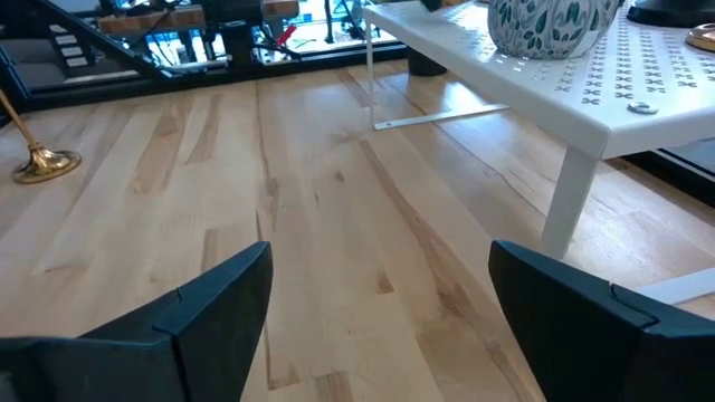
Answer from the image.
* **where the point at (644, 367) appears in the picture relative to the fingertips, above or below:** below
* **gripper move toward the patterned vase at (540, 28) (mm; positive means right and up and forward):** +82, +73, +104
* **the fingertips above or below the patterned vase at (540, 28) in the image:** below
